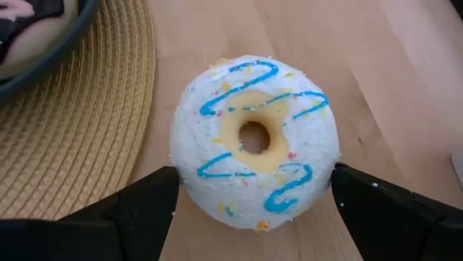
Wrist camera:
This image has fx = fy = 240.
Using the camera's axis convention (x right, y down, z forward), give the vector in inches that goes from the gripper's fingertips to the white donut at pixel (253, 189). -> -0.1, 0.2, -0.7
